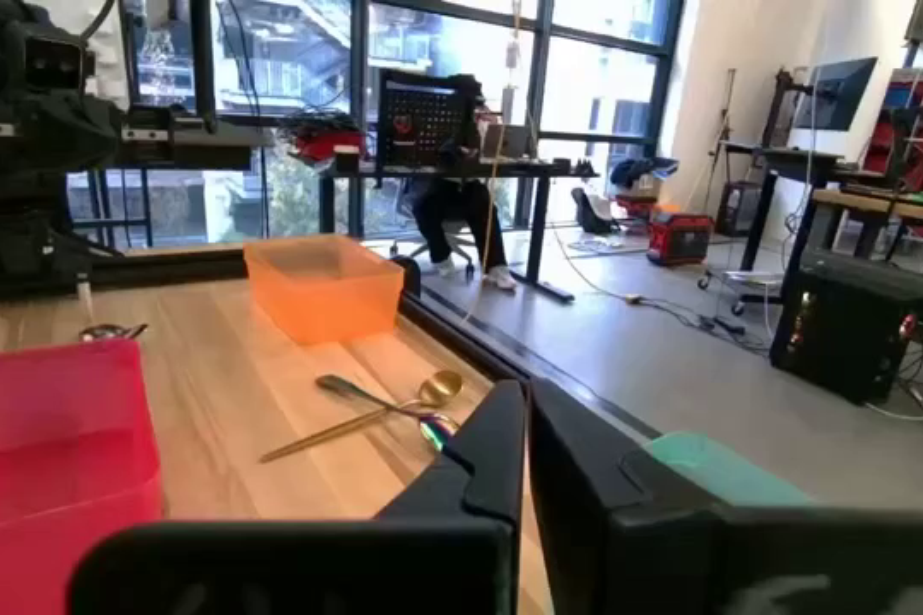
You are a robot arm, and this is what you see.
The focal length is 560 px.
How far ahead, along the approach direction, is the pink bin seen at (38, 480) from the gripper fingers? Approximately 18.5 cm
gripper to the pink bin: go left or go right? Left
Does the hand have to go higher or lower in its camera image to point at the pink bin? Down
How far do the fingertips need to slide left or right to match up with the gold spoon seen at (440, 386)? Left by 3.9 cm
how far ahead along the gripper direction is the gold spoon seen at (440, 386) Approximately 32.6 cm
